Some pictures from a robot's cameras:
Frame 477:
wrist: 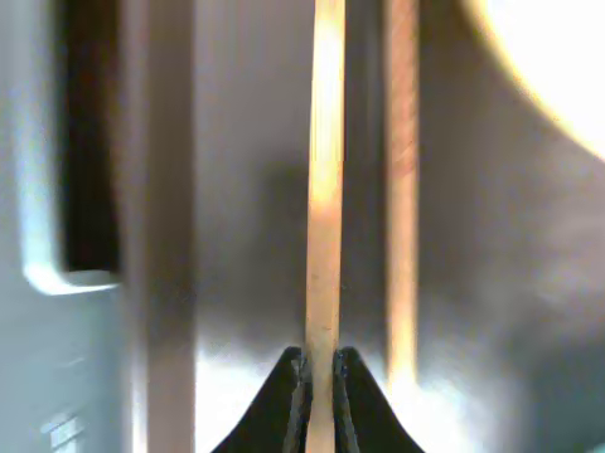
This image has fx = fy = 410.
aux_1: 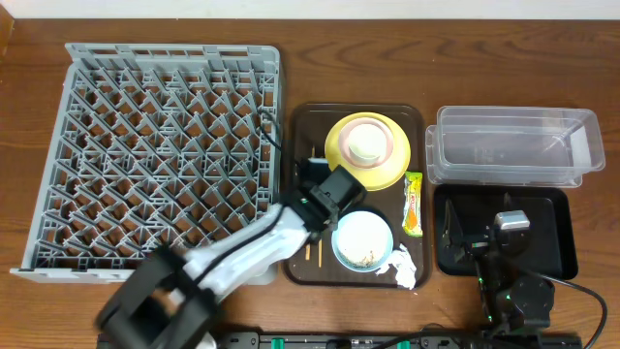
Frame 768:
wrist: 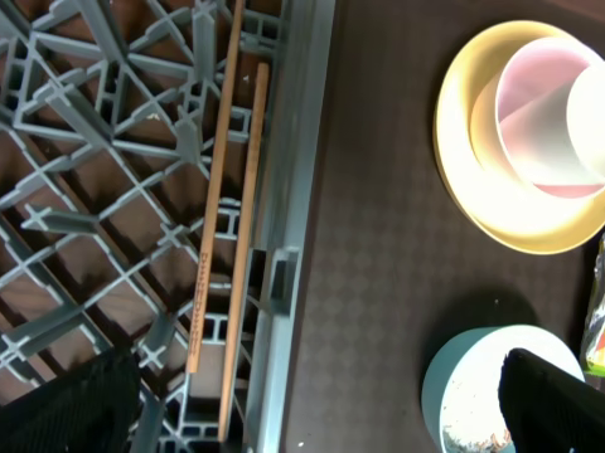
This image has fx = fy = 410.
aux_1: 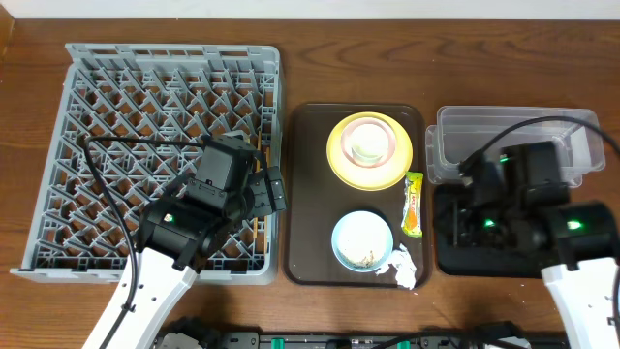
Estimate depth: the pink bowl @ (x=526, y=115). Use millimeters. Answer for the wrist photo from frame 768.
277
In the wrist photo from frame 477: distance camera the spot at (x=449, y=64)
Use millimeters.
117
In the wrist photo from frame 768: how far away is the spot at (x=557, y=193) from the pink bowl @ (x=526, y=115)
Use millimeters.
61
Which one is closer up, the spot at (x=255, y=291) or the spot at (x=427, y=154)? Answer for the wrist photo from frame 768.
spot at (x=255, y=291)
